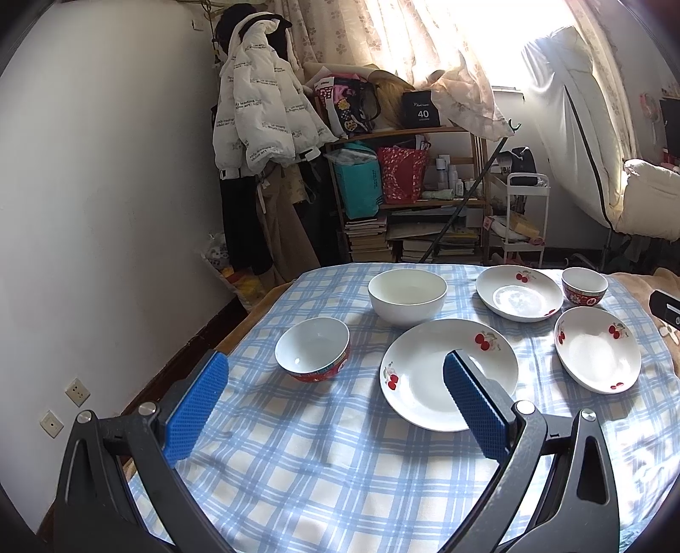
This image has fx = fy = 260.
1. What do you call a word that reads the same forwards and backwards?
A word that reads the same in both directions is called a palindrome.
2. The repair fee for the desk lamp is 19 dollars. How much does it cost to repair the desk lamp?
Repairing the desk lamp costs 19 dollars.
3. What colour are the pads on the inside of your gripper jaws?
The pads are blue.
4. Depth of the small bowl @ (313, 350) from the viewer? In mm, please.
403
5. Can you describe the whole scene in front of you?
A table covered with a checked cloth holds several bowls and plates, some with red decorations, and my two gripper jaws reach in from the bottom of the view. Behind it are cluttered shelves with bags and books, and clothes hang near a plain wall on the left. Bright light comes through a curtained window at the back.
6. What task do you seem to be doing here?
Probably picking up or arranging dishes.
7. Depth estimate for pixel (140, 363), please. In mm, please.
837
